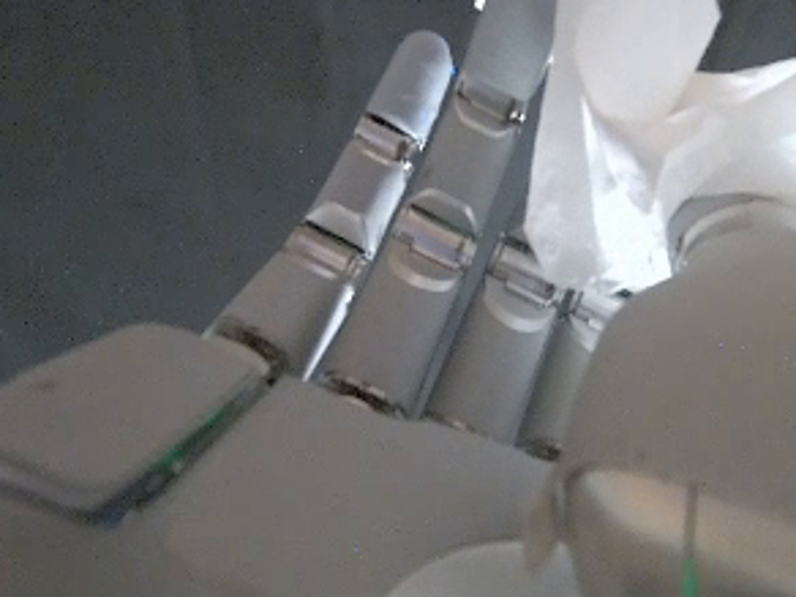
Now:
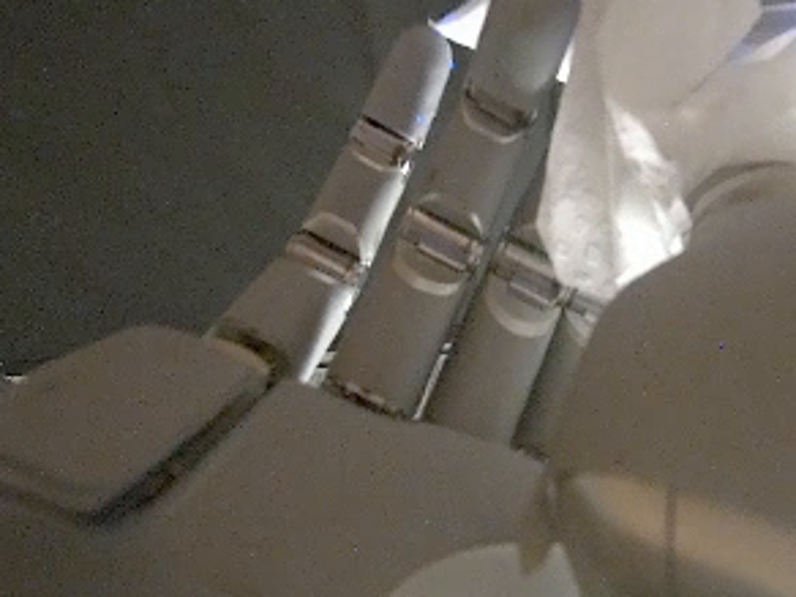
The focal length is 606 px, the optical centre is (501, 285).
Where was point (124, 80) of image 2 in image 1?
[200, 302]
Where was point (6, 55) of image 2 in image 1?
[95, 261]
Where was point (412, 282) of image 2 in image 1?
moved
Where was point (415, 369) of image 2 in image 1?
moved
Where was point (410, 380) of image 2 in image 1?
moved
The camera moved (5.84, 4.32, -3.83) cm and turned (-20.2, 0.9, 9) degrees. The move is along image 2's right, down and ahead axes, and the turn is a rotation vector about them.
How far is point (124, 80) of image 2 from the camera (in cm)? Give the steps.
Match in image 1: (200, 302)
Lens distortion: small, but non-square pixels can throw off triangulation
Estimated depth ≈ 55.6 cm
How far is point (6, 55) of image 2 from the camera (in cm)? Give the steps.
Match in image 1: (95, 261)
Lens distortion: small, but non-square pixels can throw off triangulation
Estimated depth ≈ 53.1 cm
